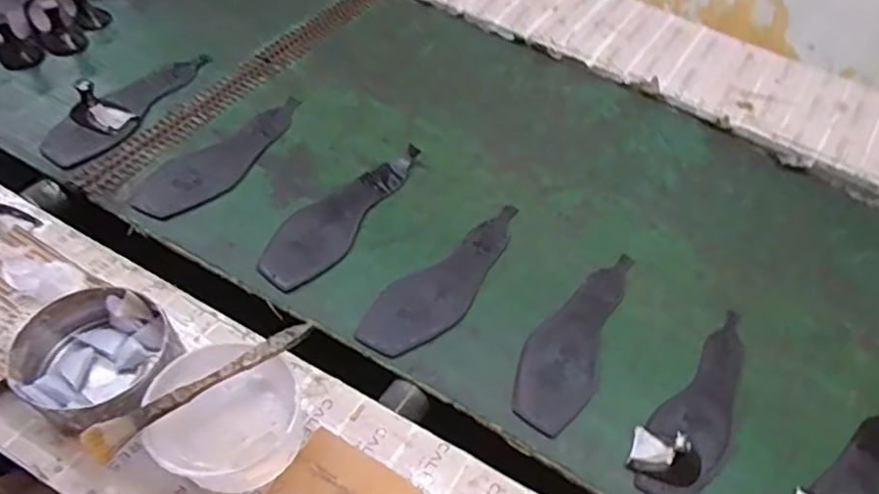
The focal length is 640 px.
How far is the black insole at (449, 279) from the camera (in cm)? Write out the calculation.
Edge pixels: (355, 339), (509, 234)
Actual size across the line of sight: about 20.1 cm
Size in the image = sqrt((509 - 355)^2 + (339 - 234)^2) = 186 px
Depth = focal length * actual size / size in the image = 640 * 20.1 / 186 = 69.2 cm
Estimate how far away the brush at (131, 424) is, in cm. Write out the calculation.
Edge pixels: (88, 453), (300, 323)
Actual size across the line of sight: about 19.8 cm
Size in the image = sqrt((300 - 88)^2 + (453 - 323)^2) = 249 px
Depth = focal length * actual size / size in the image = 640 * 19.8 / 249 = 50.9 cm
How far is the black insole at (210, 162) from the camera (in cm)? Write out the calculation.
Edge pixels: (128, 203), (292, 119)
Actual size across the line of sight: about 21.9 cm
Size in the image = sqrt((292 - 128)^2 + (203 - 119)^2) = 184 px
Depth = focal length * actual size / size in the image = 640 * 21.9 / 184 = 76.2 cm
